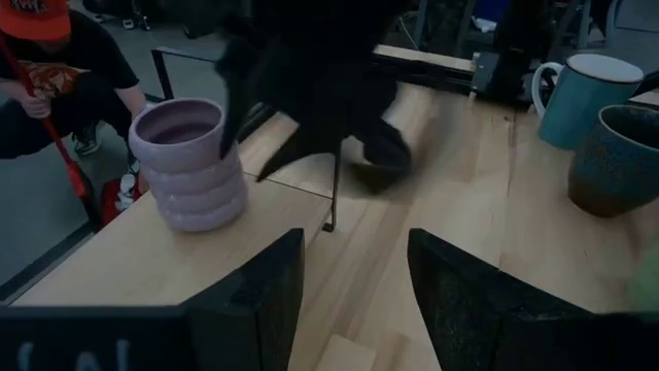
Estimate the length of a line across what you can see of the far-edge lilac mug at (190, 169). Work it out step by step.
Actual span ~ 12.6 cm
Edge pixels: (168, 100), (210, 230)
Span in the image = sqrt((210 - 168)**2 + (230 - 100)**2) = 137 px
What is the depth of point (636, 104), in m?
0.57
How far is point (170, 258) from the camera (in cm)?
30.4
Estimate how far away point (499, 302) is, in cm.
6.1
